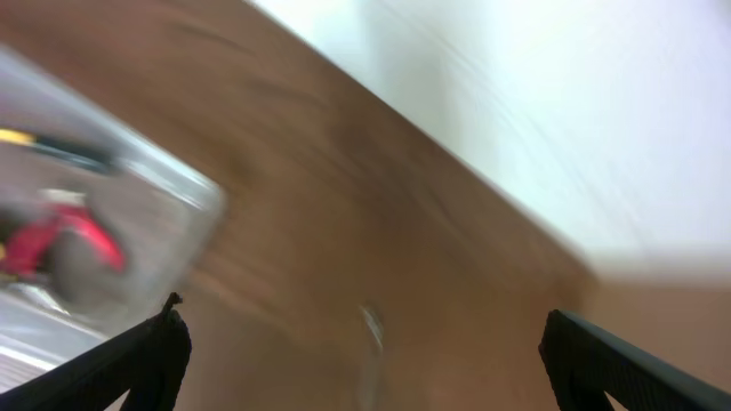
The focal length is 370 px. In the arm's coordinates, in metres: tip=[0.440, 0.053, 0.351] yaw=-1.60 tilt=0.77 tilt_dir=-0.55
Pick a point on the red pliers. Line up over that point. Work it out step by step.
Red pliers: at (31, 240)
Where the gripper would land: (220, 296)
Error right in the picture ≈ -0.178 m
Error up in the picture ≈ 0.054 m
Picture right, in the arm's axes = (cos(yaw), sin(yaw)) = (cos(-1.60), sin(-1.60)) = (-0.029, -1.000)
Picture up, in the arm's axes = (-sin(yaw), cos(yaw)) = (1.000, -0.029)
Move = error right · picture right + error up · picture up = -0.178 · (-0.029, -1.000) + 0.054 · (1.000, -0.029) = (0.059, 0.176) m
Target = tip + move = (0.440, 0.053) + (0.059, 0.176) = (0.499, 0.229) m
Distance to move = √(0.059² + 0.176²) = 0.186 m
Lined up to begin with (within 0.02 m)? 0.186 ≥ 0.02, so no
